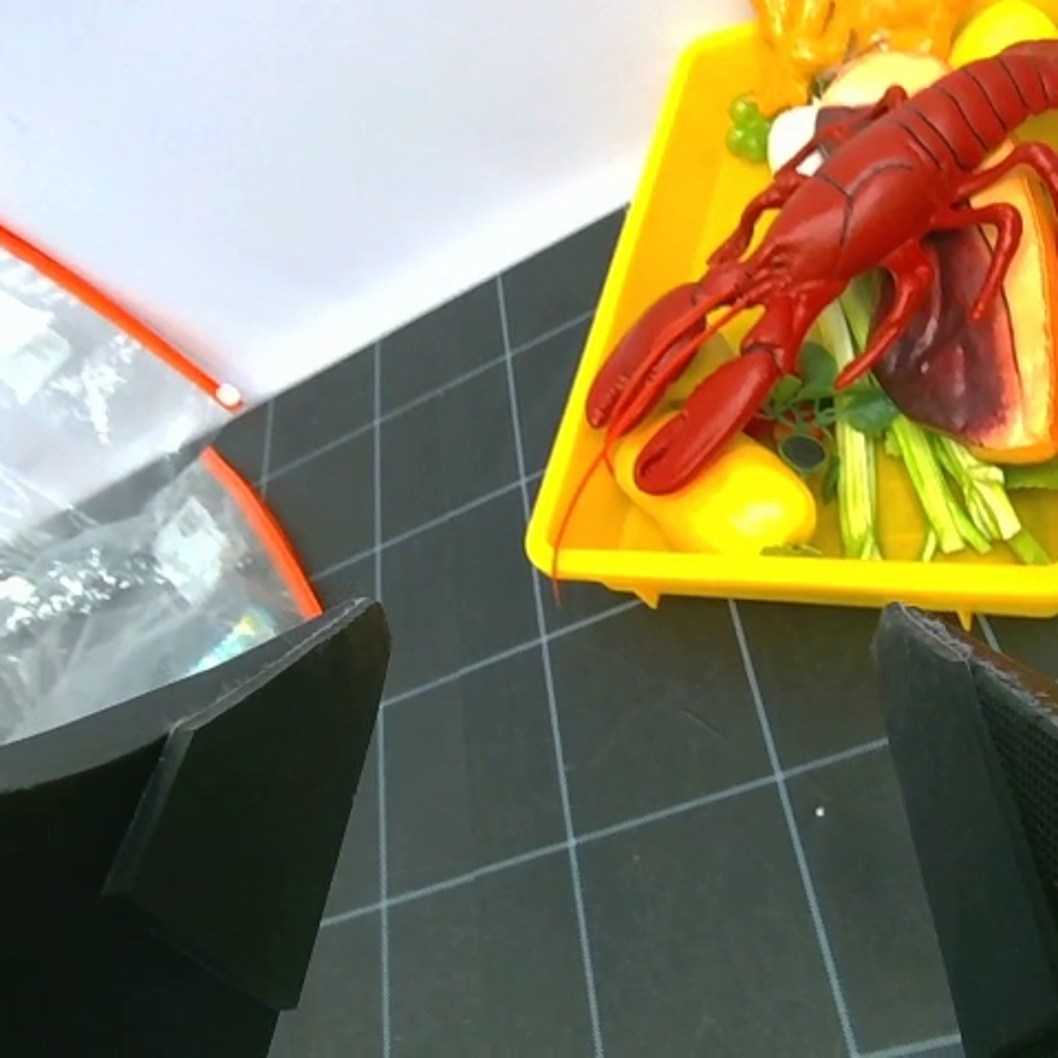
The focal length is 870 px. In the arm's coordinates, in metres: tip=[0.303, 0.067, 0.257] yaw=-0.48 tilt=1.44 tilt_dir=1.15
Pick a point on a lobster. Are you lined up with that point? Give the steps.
Lobster: at (860, 221)
Where the gripper would land, going straight down: (918, 868)
Gap right in the image ≈ 0.037 m (as if seen from straight overhead; perspective puts the point's pixel left of the landing spot)
Gap up in the image ≈ 0.234 m
Image right, in the arm's axes = (cos(yaw), sin(yaw)) = (cos(-0.48), sin(-0.48)) = (0.887, -0.462)
Image up, in the arm's axes = (-sin(yaw), cos(yaw)) = (0.462, 0.887)
Move = gap right × image right + gap up × image up = 0.037 × (0.887, -0.462) + 0.234 × (0.462, 0.887) = (0.141, 0.190) m
New position = tip + move = (0.303, 0.067) + (0.141, 0.190) = (0.444, 0.257) m
Length of the move = √(0.141² + 0.190²) = 0.237 m
Lined up (within 0.02 m)? 0.237 ≥ 0.02, so no
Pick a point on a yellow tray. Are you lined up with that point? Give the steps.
Yellow tray: at (816, 578)
Where the gripper would land, going straight down: (918, 868)
Gap right in the image ≈ -0.011 m
Gap up in the image ≈ 0.101 m
Image right, in the arm's axes = (cos(yaw), sin(yaw)) = (cos(-0.48), sin(-0.48)) = (0.887, -0.462)
Image up, in the arm's axes = (-sin(yaw), cos(yaw)) = (0.462, 0.887)
Move = gap right × image right + gap up × image up = -0.011 × (0.887, -0.462) + 0.101 × (0.462, 0.887) = (0.037, 0.095) m
New position = tip + move = (0.303, 0.067) + (0.037, 0.095) = (0.340, 0.162) m
Length of the move = √(0.037² + 0.095²) = 0.102 m
Lined up (within 0.02 m)? 0.102 ≥ 0.02, so no
